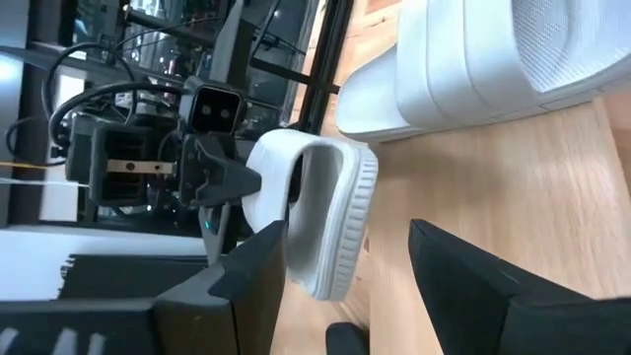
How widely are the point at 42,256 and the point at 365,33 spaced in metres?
3.721

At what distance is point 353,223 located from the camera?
0.479 ft

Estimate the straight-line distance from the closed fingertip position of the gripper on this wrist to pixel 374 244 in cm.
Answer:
20.0

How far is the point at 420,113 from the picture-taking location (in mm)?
199

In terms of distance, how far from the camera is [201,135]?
26.2cm

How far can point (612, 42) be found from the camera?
0.452 feet

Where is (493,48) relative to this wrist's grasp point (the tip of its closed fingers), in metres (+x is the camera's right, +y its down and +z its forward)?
(0.073, -0.081, 0.044)

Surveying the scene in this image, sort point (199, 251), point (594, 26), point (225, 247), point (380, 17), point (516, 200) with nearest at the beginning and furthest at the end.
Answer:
point (594, 26) < point (516, 200) < point (380, 17) < point (225, 247) < point (199, 251)

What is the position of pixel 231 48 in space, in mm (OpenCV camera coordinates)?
(-249, -360, 879)

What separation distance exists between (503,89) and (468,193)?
0.079 meters

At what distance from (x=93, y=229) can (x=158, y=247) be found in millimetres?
661

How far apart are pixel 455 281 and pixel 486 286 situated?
0.012 m

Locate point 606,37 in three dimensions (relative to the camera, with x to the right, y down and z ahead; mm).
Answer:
(126, -62, 139)

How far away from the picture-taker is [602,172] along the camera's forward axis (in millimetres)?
150

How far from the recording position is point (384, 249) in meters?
0.286

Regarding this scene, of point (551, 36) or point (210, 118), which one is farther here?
point (210, 118)

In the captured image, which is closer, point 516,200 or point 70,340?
point 70,340

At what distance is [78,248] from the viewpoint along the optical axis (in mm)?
3040

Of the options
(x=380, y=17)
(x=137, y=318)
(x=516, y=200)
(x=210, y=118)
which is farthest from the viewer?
(x=380, y=17)

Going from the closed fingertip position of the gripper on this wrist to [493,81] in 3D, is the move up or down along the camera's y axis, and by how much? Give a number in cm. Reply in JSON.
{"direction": "up", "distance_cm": 6.7}

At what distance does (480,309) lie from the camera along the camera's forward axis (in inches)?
2.61

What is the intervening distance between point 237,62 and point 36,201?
3219 millimetres

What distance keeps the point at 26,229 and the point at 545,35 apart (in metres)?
3.994

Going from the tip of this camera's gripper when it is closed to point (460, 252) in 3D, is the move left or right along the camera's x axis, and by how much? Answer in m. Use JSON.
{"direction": "right", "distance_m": 0.024}

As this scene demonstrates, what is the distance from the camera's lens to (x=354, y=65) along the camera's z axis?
49.9 centimetres

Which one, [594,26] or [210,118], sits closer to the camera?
[594,26]

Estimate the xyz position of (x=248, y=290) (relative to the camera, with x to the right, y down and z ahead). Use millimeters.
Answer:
(-15, 23, 65)
